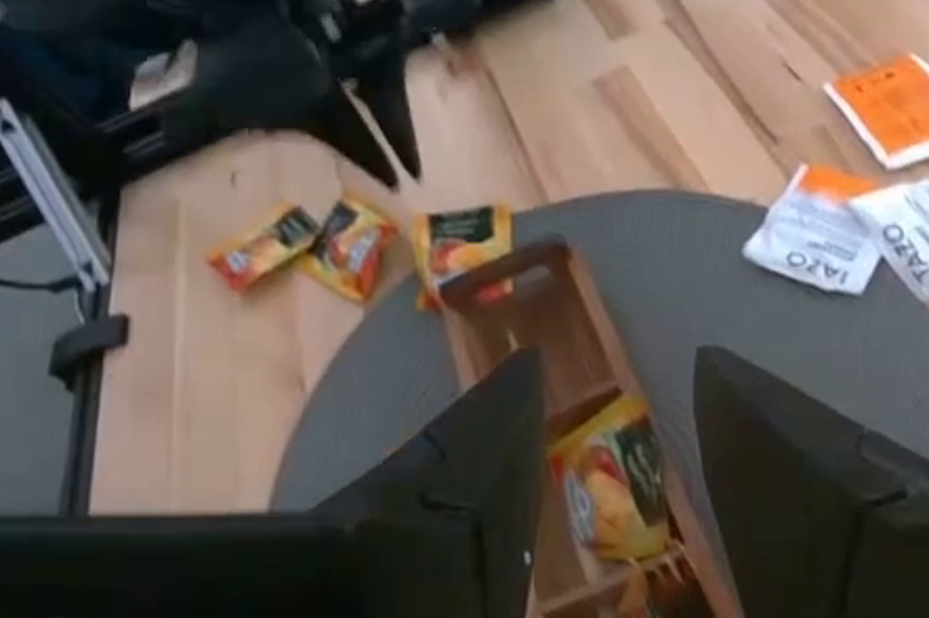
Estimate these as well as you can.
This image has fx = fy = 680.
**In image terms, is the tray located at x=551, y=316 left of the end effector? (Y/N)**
Y

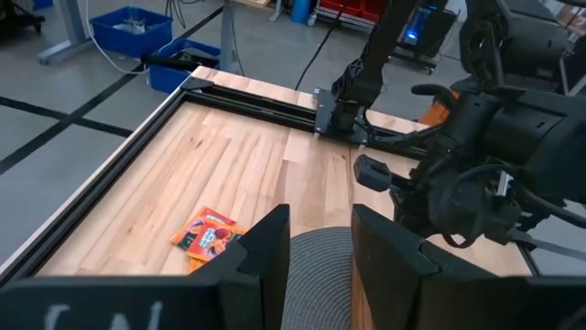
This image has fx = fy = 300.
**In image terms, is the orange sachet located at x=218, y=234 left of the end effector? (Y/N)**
Y

